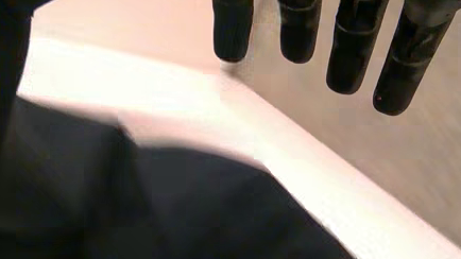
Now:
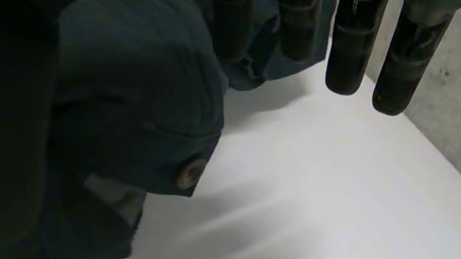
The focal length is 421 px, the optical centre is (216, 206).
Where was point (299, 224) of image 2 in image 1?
out of view
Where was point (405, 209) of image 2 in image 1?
out of view
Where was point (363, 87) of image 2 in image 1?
out of view
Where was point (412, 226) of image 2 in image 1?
out of view
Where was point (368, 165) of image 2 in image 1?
out of view
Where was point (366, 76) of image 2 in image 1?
out of view
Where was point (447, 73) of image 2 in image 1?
out of view
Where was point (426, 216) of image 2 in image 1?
out of view
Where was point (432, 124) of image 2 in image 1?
out of view
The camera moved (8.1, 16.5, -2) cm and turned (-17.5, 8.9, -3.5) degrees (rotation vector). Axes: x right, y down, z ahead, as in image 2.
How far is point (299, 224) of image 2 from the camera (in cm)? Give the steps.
Same point in image 1: out of view, so can't triangulate
Depth by eye ≈ 43.9 cm
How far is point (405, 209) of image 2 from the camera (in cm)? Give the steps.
Same point in image 1: out of view, so can't triangulate
Depth by eye ≈ 51.9 cm
